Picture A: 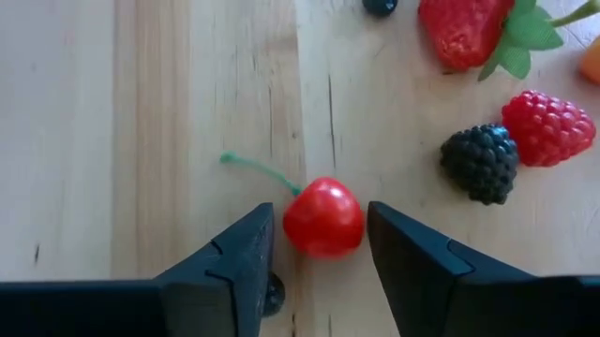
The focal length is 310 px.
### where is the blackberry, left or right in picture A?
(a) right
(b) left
a

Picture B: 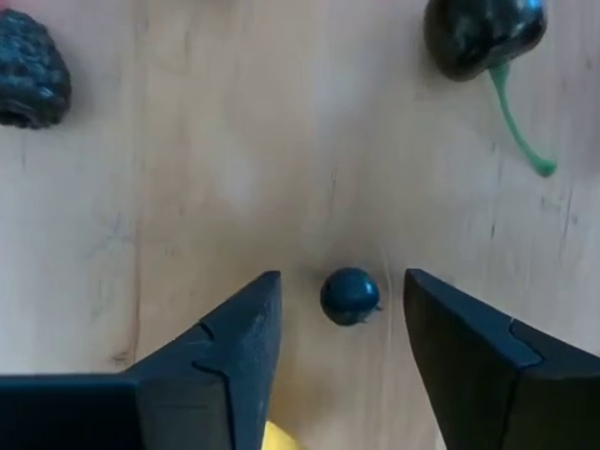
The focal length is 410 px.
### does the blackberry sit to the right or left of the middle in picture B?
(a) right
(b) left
b

